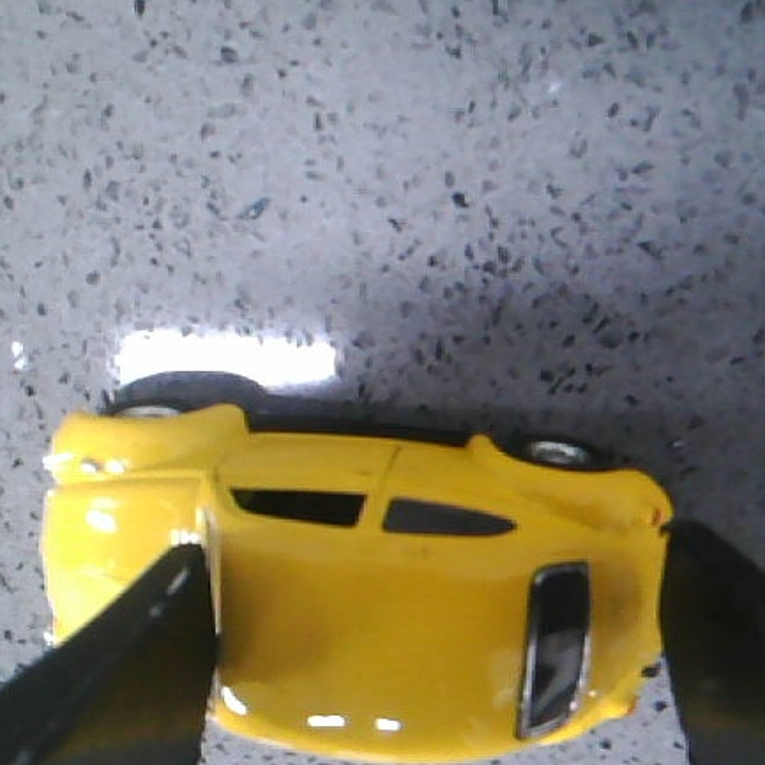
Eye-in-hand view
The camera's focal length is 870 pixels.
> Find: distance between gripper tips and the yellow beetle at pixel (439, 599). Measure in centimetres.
0.6
